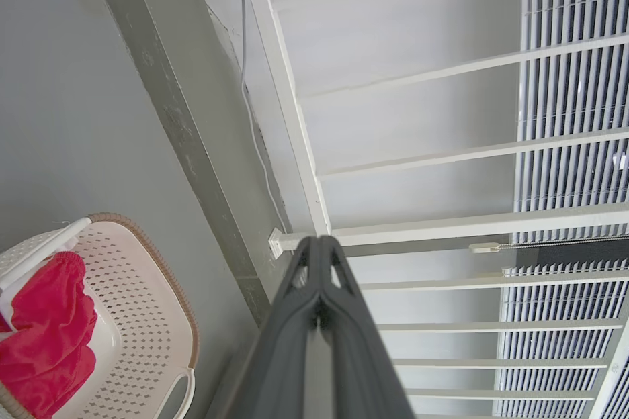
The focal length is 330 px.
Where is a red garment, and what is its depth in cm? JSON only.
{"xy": [42, 358], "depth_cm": 31.8}
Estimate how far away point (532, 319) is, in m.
1.017
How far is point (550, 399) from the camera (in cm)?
112.6
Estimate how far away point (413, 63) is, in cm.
88.3
